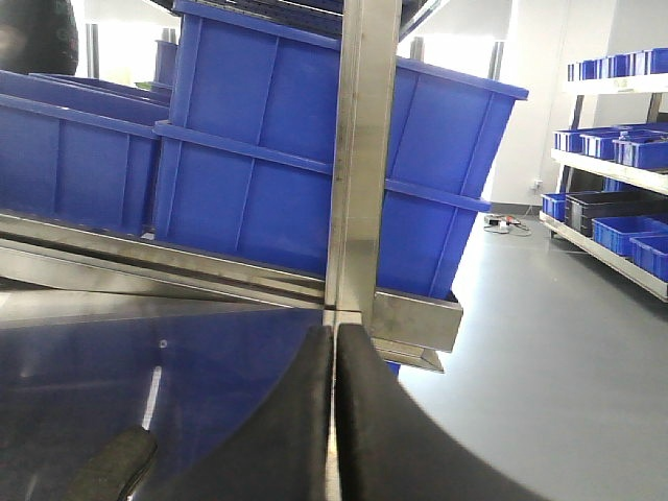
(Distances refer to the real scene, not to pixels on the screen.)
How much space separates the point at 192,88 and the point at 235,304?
0.970 feet

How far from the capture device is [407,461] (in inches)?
2.58

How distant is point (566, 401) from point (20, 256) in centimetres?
219.7

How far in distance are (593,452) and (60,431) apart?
2007 mm

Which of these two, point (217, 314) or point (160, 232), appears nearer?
point (217, 314)

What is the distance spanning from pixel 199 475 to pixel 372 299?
61.2 cm

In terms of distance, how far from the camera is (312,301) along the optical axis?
70.4 cm

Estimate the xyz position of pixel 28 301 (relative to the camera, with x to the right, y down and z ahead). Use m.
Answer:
(-0.374, 0.082, 0.633)

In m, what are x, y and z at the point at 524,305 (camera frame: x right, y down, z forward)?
(1.170, 0.444, 3.212)

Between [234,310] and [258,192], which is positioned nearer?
[234,310]

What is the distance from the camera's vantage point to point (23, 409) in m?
0.419

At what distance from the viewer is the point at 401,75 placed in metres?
0.676

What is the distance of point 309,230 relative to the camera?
749 millimetres

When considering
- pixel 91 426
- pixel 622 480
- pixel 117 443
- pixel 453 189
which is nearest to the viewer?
pixel 117 443

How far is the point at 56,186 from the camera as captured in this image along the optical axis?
2.548 ft

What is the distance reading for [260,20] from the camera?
2.078 feet

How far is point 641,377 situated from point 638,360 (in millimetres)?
181

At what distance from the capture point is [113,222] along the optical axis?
79.3 cm

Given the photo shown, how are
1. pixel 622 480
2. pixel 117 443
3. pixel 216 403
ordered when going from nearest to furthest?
pixel 117 443 → pixel 216 403 → pixel 622 480

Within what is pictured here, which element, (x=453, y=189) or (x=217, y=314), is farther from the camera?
(x=453, y=189)

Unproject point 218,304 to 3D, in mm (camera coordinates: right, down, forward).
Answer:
(-151, 92, 670)

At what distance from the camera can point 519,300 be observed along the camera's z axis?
3.281 m

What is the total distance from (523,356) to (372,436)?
2.728 m
